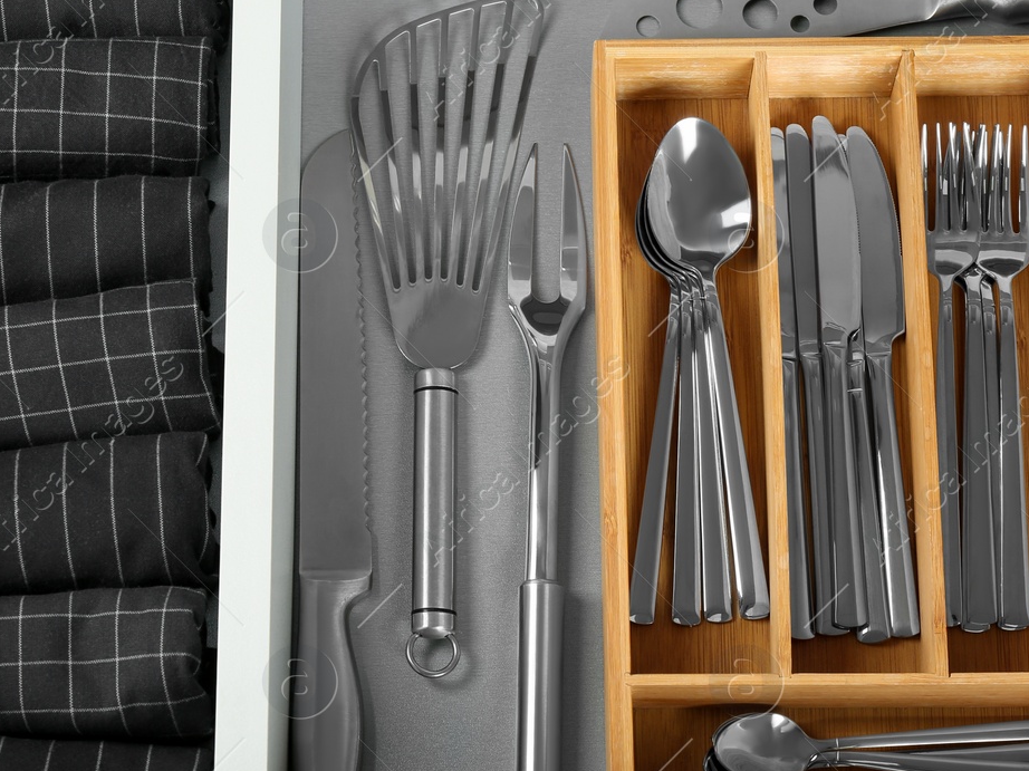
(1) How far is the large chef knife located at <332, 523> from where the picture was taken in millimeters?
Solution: Roughly 777 mm.
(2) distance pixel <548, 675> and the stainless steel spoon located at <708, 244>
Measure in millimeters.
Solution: Around 191 mm.
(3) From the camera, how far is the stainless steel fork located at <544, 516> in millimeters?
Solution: Around 777 mm.
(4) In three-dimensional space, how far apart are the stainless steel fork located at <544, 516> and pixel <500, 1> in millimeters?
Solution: Around 236 mm, point to point.
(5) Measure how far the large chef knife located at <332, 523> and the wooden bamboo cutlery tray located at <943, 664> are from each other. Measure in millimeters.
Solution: I get 249 mm.
